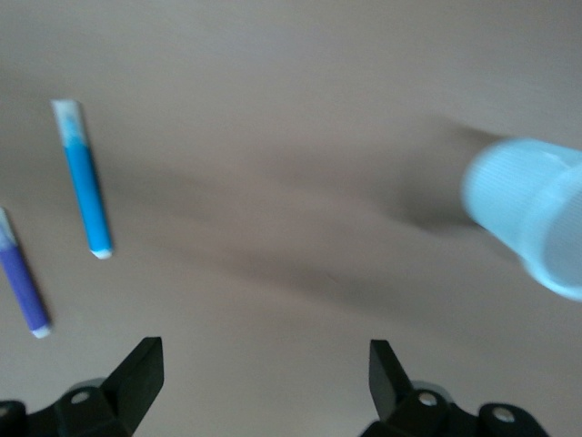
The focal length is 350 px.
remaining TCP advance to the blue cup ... 7 cm
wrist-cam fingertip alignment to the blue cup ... right by 16 cm / up by 8 cm
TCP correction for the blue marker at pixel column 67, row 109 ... left by 16 cm / up by 13 cm
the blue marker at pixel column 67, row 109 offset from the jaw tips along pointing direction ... 13 cm
